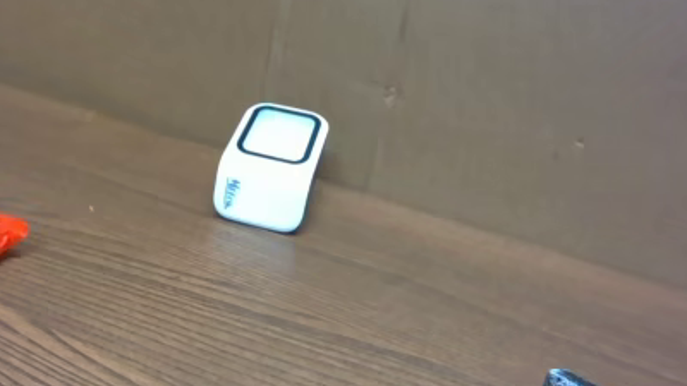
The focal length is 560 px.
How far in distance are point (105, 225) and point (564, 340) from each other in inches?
15.55

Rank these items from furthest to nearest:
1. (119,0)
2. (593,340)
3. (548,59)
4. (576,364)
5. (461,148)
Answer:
(119,0) → (461,148) → (548,59) → (593,340) → (576,364)

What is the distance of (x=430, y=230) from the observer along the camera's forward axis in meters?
0.603

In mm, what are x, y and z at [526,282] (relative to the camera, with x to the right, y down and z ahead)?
(167, 83, 544)

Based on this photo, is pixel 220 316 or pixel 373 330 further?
pixel 373 330

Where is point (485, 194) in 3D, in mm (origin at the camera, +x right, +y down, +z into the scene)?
(148, 2, 624)

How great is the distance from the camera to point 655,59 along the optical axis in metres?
0.537

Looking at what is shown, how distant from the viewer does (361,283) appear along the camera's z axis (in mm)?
480

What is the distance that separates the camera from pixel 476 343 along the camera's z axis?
1.433 feet

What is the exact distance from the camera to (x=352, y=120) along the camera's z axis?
64.0 cm

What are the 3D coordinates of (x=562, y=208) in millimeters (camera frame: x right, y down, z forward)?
(220, 16, 604)

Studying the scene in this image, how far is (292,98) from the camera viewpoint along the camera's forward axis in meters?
0.654

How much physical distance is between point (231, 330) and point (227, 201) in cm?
16.4

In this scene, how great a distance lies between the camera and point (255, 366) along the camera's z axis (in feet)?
1.187

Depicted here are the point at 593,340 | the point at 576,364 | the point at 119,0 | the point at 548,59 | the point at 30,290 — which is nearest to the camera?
the point at 30,290

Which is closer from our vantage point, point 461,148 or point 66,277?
point 66,277

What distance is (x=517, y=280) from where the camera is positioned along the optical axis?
0.541 m

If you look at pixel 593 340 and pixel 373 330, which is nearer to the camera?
pixel 373 330

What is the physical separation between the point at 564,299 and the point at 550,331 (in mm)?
65

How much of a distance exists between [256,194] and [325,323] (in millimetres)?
151

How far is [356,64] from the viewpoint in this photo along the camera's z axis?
0.619 meters

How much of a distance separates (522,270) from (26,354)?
0.440 metres

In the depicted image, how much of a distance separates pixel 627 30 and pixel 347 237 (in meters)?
0.312
